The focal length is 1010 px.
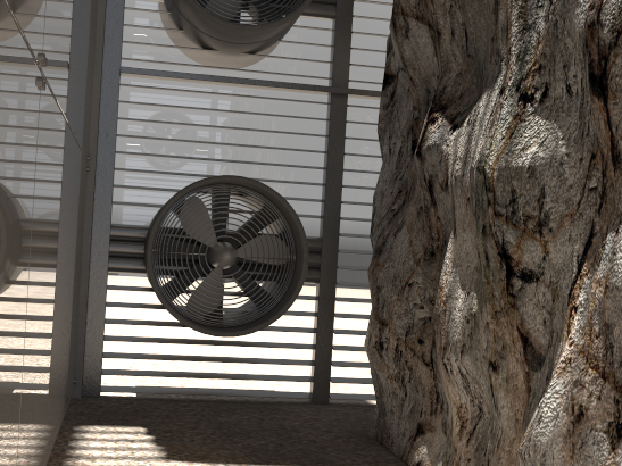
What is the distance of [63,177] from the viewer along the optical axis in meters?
7.05

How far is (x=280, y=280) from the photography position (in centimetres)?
1126

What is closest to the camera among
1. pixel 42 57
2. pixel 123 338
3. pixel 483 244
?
pixel 42 57

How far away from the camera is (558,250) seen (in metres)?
5.71

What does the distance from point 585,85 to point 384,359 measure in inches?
153

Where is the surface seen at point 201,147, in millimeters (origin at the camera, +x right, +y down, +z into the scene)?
(-1230, -968, 11432)

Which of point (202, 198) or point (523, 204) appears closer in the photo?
point (523, 204)

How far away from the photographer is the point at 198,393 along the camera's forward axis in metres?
11.2

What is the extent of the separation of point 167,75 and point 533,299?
625cm

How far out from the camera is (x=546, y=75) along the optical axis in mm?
5959

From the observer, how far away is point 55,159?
6.23 metres

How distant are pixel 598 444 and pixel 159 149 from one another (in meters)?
7.39

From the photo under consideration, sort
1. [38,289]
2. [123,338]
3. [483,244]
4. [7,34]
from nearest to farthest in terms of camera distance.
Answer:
[7,34] < [38,289] < [483,244] < [123,338]

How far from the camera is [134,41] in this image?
11.3 metres

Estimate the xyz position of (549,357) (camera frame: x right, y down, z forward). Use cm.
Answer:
(137, 72, 575)

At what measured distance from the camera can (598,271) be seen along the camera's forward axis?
5.08 meters

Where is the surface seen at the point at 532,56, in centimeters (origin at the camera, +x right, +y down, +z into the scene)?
(135, -108, 612)

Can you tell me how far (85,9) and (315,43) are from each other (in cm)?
350

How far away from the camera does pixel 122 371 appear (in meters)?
11.2

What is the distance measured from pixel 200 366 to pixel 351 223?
2.39 m

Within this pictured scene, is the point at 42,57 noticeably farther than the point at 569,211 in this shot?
No

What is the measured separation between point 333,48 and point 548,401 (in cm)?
706

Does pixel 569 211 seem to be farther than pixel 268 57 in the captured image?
No
